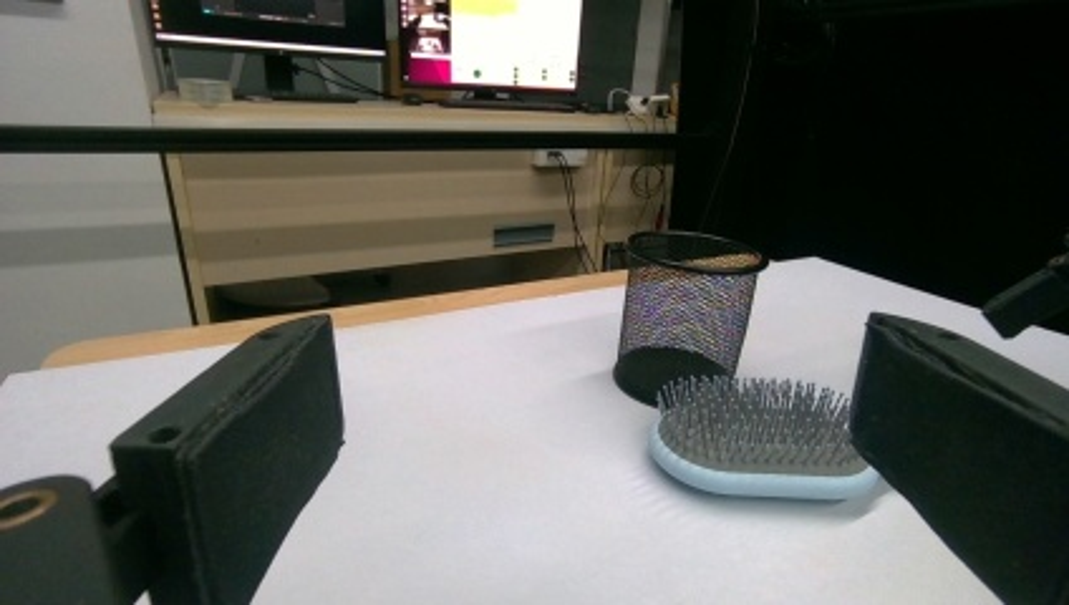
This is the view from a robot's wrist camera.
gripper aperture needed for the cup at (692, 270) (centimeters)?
About 7.9 centimeters.
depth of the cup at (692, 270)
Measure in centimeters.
It's about 31.6 centimeters away.
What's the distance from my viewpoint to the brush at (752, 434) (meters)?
0.286 meters, roughly.
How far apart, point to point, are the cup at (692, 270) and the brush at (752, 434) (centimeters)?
My estimate is 9.6 centimeters.
